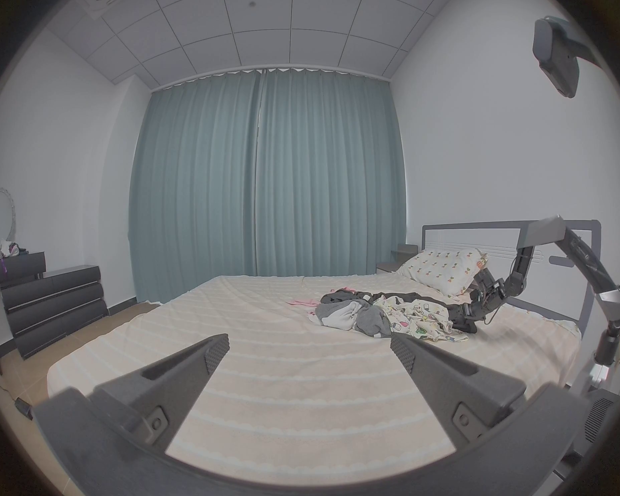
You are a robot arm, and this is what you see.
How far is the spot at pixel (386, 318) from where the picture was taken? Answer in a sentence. It's 58.2 cm away.
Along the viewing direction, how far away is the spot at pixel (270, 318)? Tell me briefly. Around 71.6 cm.
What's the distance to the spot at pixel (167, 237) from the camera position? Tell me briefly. 159.3 cm from the camera.
